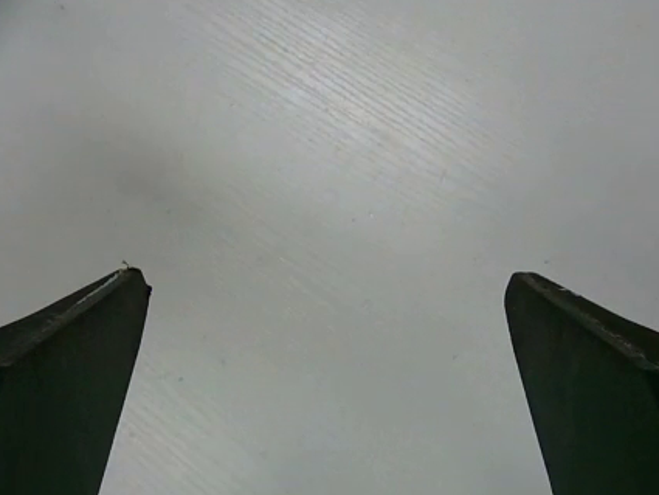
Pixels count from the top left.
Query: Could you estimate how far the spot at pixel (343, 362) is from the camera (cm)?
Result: 33.5 centimeters
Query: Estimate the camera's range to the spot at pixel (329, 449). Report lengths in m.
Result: 0.331 meters
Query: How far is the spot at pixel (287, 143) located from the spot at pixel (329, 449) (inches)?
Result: 6.7 inches
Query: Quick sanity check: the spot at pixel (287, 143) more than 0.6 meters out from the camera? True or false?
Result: false
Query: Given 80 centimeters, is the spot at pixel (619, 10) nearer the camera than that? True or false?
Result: true
